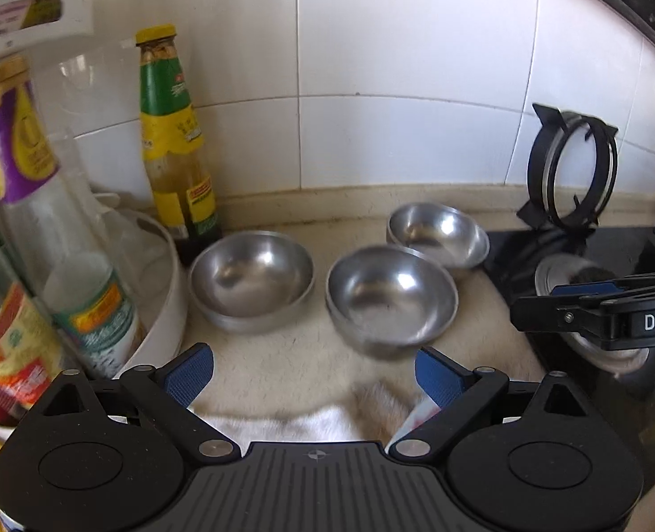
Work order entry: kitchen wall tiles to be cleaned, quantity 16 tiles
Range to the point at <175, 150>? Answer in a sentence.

Relative to the camera, the point at <175, 150> sits at a depth of 274 millimetres.

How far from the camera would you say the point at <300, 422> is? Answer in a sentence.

The distance between the lens and the point at <300, 422> is 232 millimetres.

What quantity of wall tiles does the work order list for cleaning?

16 tiles

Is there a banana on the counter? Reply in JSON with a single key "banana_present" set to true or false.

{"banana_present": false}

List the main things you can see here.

Metal bowls, bottles, a stove, a gripper, tiled wall

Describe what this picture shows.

A black gripper with blue pads reaches over a kitchen counter that holds shiny metal bowls, with bottles on the left and a black stove on the right.

